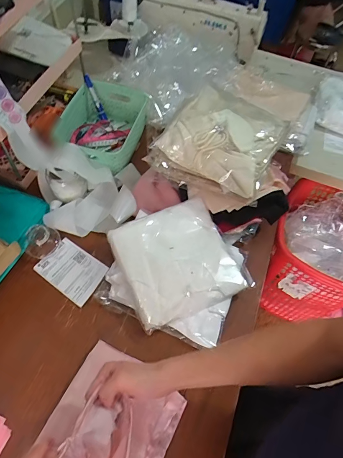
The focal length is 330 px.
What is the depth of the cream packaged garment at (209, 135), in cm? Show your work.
Edge pixels: (157, 136), (258, 189)
True size across the line of sight ~ 25.8 cm
Size in pixels = sqrt((258 - 157)**2 + (189 - 136)**2) = 114 px
Depth = focal length * true size / size in pixels = 330 * 25.8 / 114 = 74.7 cm
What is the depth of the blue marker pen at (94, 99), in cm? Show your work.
Edge pixels: (84, 74), (104, 120)
True size across the line of sight ~ 14.2 cm
Size in pixels = sqrt((104 - 84)**2 + (120 - 74)**2) = 50 px
Depth = focal length * true size / size in pixels = 330 * 14.2 / 50 = 93.7 cm
